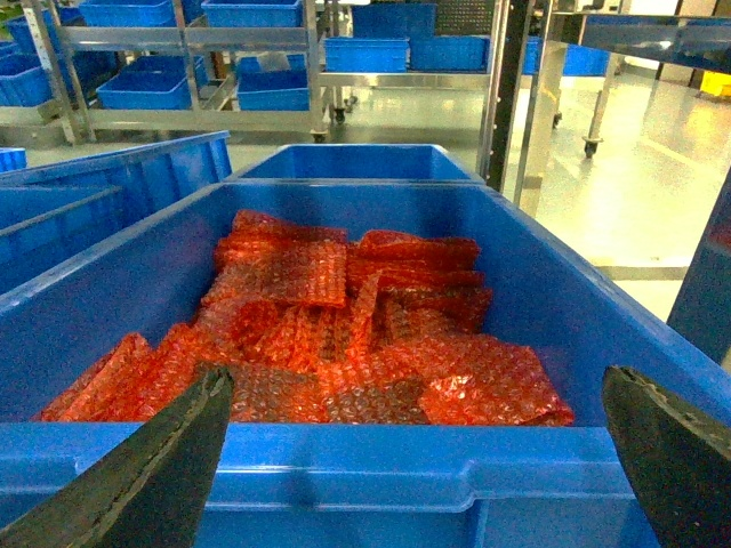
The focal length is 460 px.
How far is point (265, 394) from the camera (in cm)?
29.4
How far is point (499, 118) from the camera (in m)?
0.826
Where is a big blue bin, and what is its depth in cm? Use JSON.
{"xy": [412, 162], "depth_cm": 102.8}
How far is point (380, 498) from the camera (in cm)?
14.3
